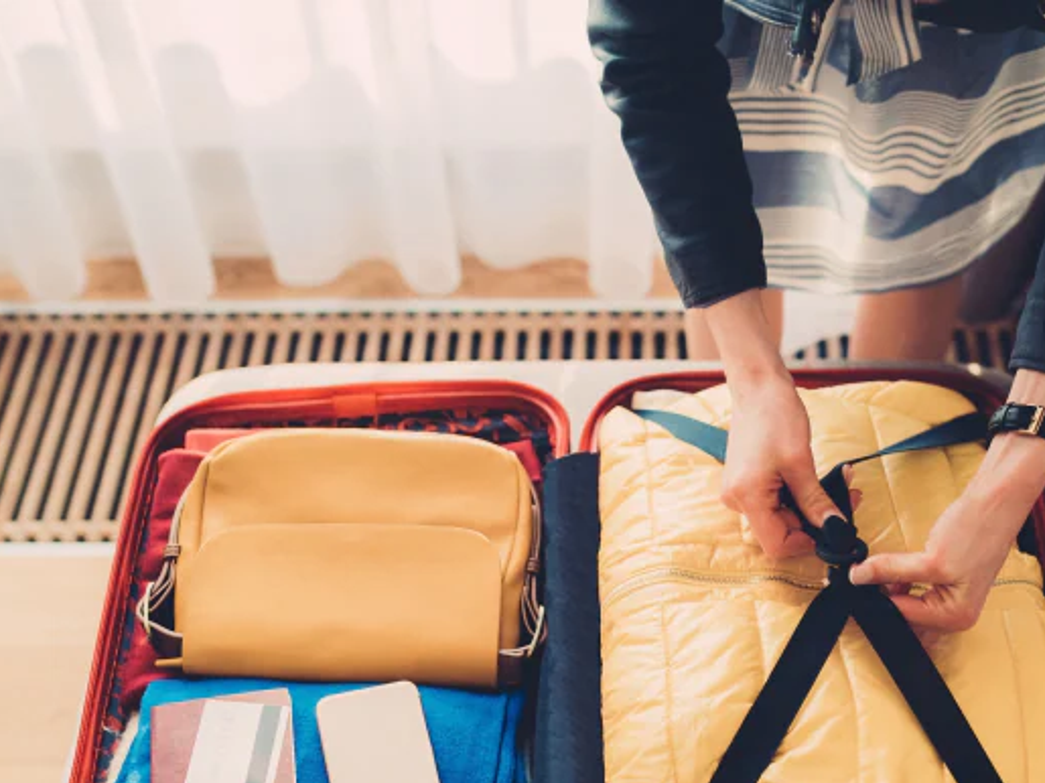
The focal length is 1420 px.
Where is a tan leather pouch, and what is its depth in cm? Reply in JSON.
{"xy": [354, 562], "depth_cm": 97.4}
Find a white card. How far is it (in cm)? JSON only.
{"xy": [234, 763], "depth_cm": 88.8}
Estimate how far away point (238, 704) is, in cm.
92.2
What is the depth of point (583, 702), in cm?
94.3
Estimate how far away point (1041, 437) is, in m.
0.92
